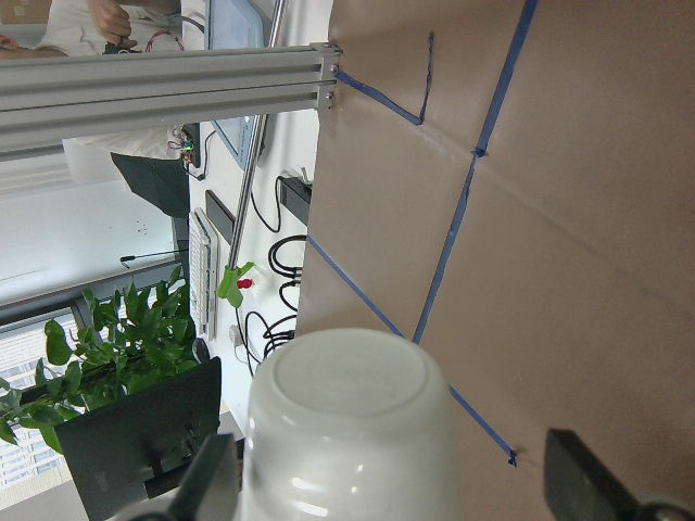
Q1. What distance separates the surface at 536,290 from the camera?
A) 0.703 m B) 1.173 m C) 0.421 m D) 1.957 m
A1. C) 0.421 m

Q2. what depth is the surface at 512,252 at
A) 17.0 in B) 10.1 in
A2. A) 17.0 in

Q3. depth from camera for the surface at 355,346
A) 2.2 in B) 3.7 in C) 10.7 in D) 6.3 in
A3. D) 6.3 in

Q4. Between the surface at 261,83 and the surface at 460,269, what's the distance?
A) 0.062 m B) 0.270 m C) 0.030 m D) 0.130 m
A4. B) 0.270 m

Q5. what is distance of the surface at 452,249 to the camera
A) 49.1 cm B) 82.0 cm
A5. A) 49.1 cm

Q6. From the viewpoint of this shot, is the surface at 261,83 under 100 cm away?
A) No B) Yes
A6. B) Yes

